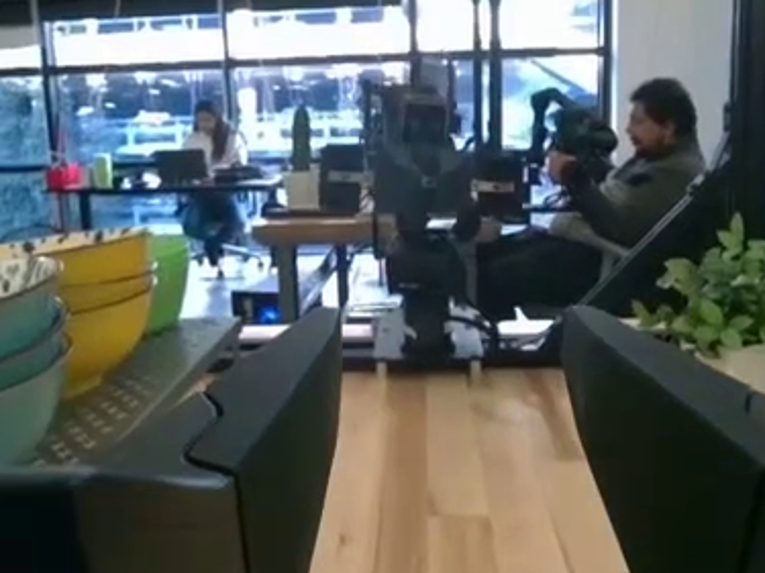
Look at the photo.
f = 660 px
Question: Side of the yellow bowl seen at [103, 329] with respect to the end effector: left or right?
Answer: left

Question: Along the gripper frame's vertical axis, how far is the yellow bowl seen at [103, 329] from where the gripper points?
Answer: down 11.3 cm

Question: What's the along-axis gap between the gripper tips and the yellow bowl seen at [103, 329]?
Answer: about 21.0 cm

